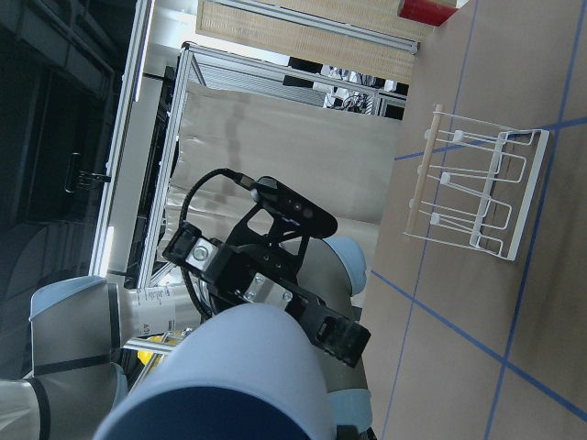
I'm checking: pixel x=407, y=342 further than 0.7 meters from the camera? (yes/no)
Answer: yes
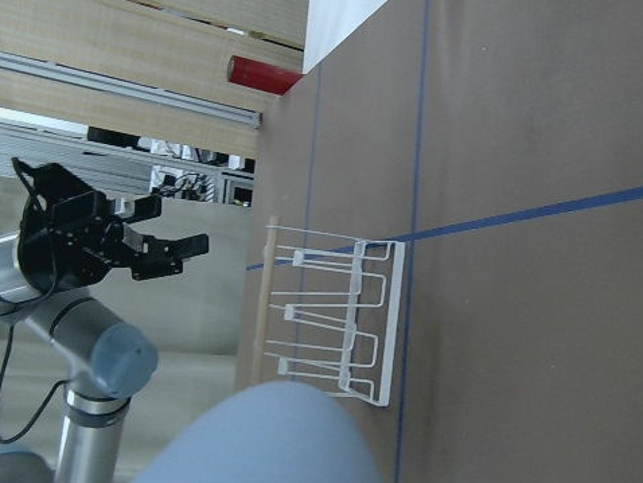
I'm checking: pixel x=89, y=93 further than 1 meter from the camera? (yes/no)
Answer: yes
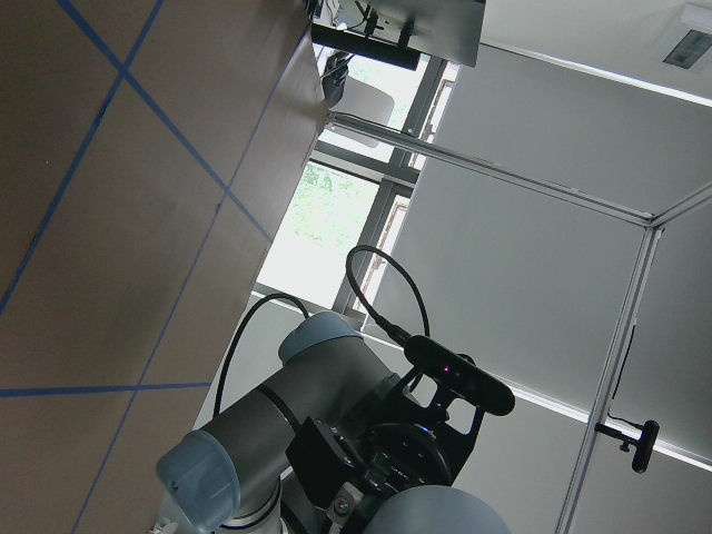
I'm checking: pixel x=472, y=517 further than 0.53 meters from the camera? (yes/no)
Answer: no
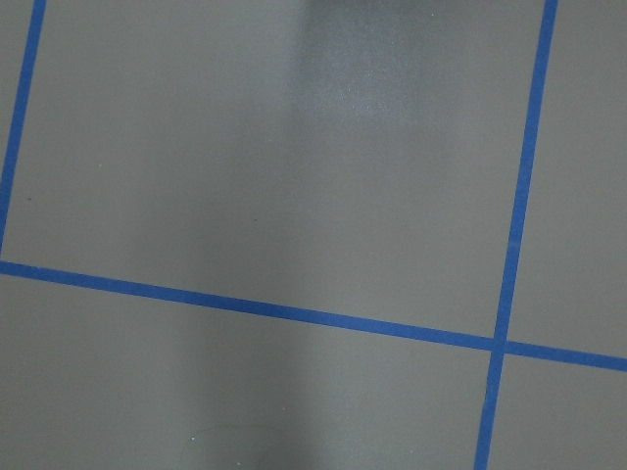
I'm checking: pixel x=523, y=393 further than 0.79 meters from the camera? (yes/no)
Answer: no
